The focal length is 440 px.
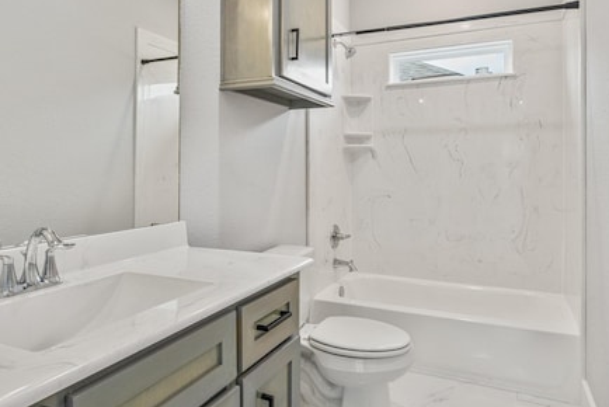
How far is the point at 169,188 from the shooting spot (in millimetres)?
1630

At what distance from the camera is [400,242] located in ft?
10.5

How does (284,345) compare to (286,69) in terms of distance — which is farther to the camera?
(286,69)

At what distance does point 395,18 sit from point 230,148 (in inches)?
78.0

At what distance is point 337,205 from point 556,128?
1499mm

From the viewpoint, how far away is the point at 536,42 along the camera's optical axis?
2.72m

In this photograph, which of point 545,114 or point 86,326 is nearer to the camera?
point 86,326

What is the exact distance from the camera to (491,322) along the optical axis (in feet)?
7.70

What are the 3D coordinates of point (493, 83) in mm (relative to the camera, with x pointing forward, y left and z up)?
(2867, -1279, 815)

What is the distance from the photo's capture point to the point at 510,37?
2.78m

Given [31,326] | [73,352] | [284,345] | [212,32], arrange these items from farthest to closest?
[212,32]
[284,345]
[31,326]
[73,352]

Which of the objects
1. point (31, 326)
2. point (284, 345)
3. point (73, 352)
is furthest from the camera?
point (284, 345)

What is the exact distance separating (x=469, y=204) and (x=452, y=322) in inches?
36.2

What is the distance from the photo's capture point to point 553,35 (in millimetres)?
2670

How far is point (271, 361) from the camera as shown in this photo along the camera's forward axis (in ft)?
4.06

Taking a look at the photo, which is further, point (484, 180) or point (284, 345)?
point (484, 180)

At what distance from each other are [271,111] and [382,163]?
136 centimetres

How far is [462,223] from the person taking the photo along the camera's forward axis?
3.01 m

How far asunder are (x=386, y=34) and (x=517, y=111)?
1.01 meters

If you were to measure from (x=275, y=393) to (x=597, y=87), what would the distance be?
64.8 inches

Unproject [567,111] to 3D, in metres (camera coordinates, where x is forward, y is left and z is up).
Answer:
(2.58, -1.60, 0.56)

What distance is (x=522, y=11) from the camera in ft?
7.49

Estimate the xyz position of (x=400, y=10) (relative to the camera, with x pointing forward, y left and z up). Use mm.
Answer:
(3075, -705, 1414)
